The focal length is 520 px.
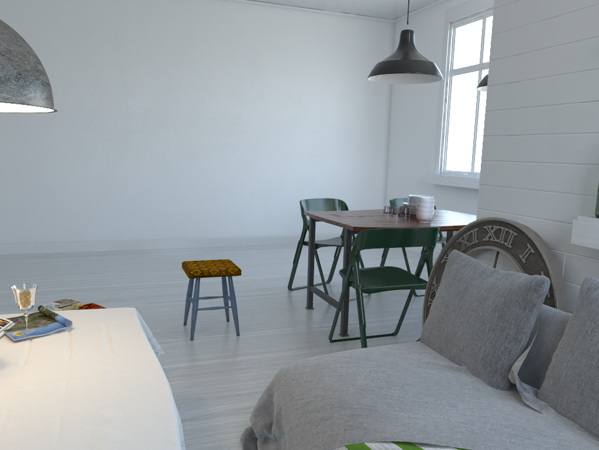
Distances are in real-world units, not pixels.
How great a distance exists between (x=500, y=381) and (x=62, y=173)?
261 inches

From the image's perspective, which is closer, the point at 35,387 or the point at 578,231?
the point at 35,387

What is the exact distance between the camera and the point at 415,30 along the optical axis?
798cm

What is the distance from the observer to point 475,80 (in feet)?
22.3

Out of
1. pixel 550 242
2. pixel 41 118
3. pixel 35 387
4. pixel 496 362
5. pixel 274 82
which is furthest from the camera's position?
pixel 274 82

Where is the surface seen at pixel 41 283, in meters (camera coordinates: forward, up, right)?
(5.60, -0.53, -2.79)

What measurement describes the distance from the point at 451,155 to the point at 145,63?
4502 millimetres

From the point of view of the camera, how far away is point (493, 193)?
10.2ft

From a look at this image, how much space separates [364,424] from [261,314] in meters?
2.90

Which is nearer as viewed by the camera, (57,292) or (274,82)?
(57,292)

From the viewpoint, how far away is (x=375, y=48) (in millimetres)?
8492

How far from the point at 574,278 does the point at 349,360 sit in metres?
1.22

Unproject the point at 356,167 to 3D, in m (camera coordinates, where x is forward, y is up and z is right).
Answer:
(8.71, 1.13, 0.96)

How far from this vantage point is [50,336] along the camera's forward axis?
2107mm

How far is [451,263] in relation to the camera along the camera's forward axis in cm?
264

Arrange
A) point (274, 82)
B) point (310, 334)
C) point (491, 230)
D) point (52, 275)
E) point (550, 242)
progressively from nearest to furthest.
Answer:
point (550, 242) → point (491, 230) → point (310, 334) → point (52, 275) → point (274, 82)

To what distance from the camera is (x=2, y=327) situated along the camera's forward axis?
2111 millimetres

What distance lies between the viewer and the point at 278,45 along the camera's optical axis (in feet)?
26.0

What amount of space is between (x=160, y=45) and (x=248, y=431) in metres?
6.24

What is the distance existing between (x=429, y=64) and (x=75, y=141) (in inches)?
199

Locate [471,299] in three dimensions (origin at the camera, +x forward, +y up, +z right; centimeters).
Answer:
(237, -30, 79)

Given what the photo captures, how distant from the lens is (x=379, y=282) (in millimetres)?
3760
